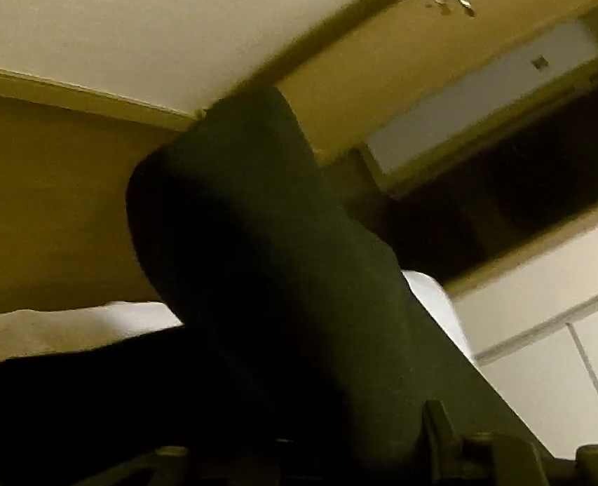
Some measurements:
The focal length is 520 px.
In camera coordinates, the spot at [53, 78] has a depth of 121 centimetres.
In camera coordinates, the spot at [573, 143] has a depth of 262 centimetres.
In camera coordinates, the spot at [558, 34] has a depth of 257 centimetres.
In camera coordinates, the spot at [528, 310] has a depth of 183 centimetres.
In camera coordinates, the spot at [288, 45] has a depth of 155 centimetres.
